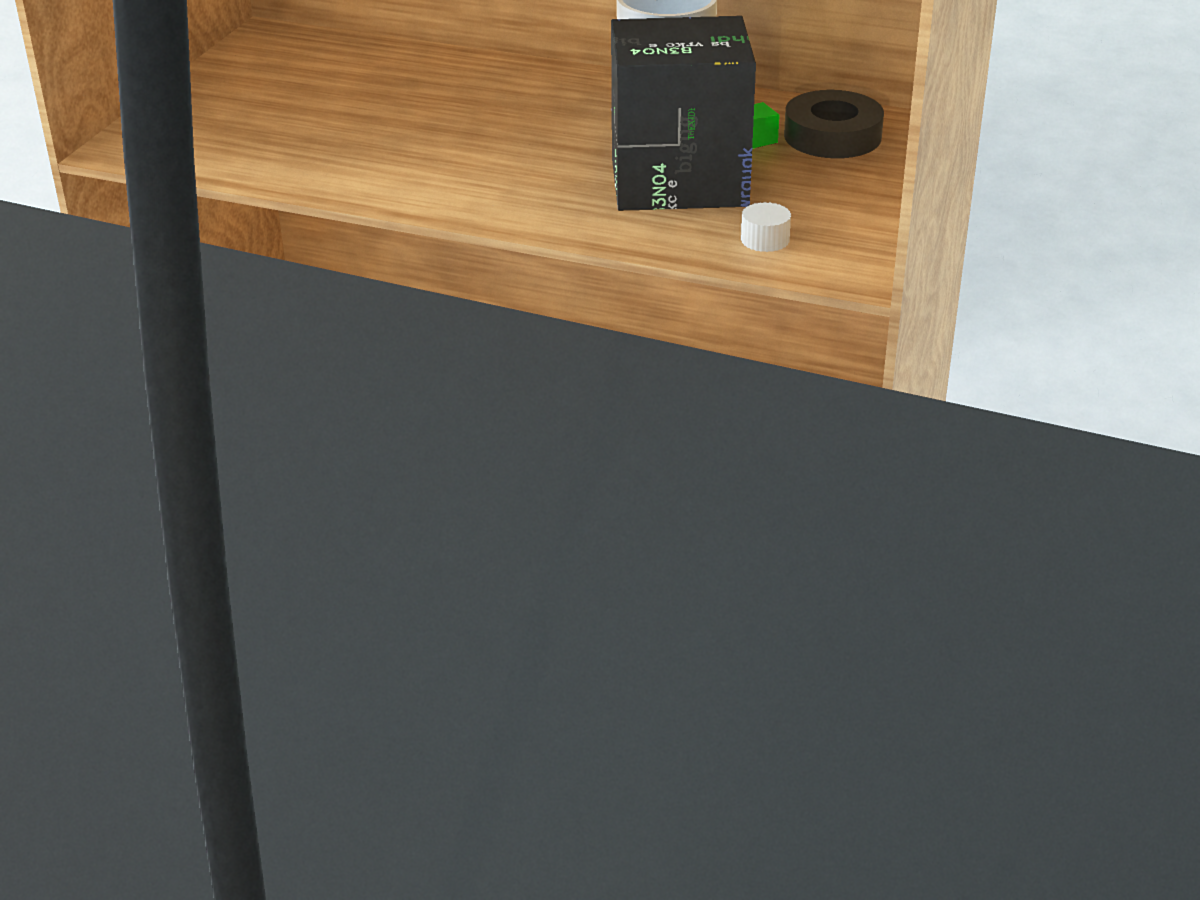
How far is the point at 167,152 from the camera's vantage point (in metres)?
0.219

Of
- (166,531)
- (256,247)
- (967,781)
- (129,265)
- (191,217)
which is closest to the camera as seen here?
(191,217)

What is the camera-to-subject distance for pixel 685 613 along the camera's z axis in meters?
0.582

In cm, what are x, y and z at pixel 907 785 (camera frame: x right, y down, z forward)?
(9.1, 9.9, 52.0)

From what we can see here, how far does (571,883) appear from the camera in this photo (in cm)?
49.2

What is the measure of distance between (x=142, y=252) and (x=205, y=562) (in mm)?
51

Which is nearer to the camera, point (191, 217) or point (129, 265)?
point (191, 217)

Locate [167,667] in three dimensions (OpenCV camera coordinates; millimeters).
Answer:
(-139, 70, 564)

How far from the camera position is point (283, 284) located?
756 mm

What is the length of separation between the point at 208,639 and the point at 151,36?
0.095m

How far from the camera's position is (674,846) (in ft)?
1.647

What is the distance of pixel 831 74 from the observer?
1.232 m

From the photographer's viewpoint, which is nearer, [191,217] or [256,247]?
[191,217]

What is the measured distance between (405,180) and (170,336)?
3.052ft

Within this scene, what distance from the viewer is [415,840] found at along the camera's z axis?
1.656 feet

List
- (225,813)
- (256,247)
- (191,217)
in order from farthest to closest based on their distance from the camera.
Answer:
1. (256,247)
2. (225,813)
3. (191,217)

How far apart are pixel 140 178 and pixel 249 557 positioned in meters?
0.399

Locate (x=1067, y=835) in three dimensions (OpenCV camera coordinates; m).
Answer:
(0.134, 0.110, 0.504)

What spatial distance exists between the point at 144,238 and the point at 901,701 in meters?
0.372

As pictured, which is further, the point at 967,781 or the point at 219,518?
the point at 967,781

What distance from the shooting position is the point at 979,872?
493 mm

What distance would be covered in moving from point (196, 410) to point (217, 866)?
3.60 inches

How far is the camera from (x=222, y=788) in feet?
0.925
